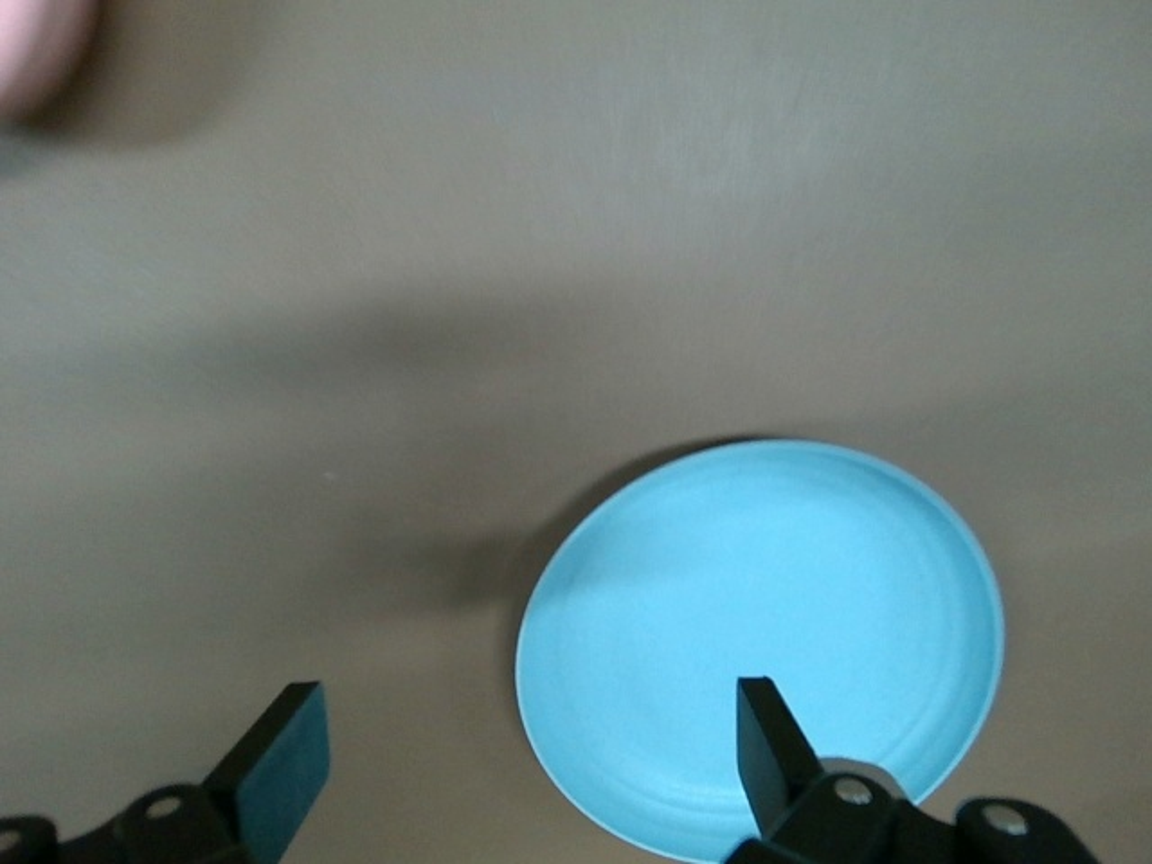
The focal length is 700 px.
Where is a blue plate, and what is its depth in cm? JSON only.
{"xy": [805, 566], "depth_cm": 29.3}
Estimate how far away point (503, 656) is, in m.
0.306
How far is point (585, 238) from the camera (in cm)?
25.9
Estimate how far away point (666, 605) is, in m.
0.296
